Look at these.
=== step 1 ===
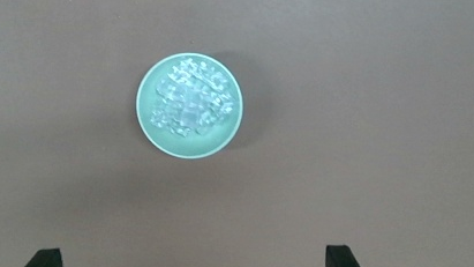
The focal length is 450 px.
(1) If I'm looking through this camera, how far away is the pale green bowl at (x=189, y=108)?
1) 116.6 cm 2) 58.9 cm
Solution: 2
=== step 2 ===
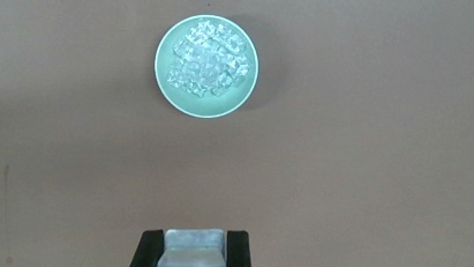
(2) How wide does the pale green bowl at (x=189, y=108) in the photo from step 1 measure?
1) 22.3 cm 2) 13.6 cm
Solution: 2
